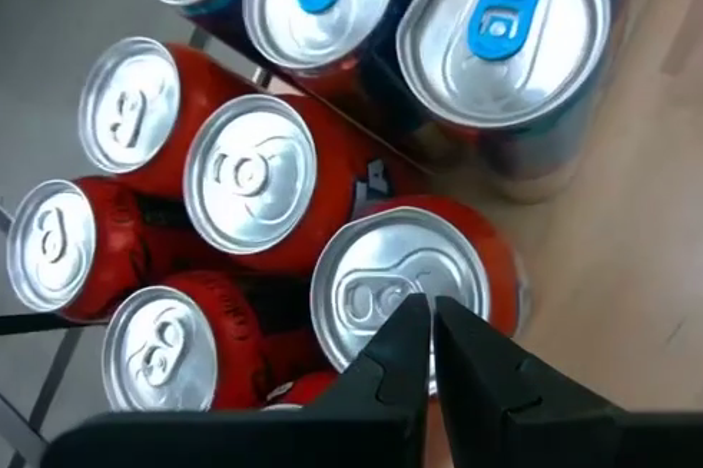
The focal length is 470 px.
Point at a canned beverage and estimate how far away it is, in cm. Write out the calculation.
Location: (156, 86)
Opposite edges: (110, 171), (194, 48)
Span in the image = √((194 - 110)² + (171 - 48)²) = 149 px
Actual span ≈ 5.9 cm
Distance from the camera = focal length × actual span / span in the image = 470 × 5.9 / 149 = 18.6 cm
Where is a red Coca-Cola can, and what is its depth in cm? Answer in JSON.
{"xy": [204, 349], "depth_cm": 15.8}
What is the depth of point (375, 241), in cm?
13.6
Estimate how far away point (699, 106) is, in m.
0.255
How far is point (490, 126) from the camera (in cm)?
11.6
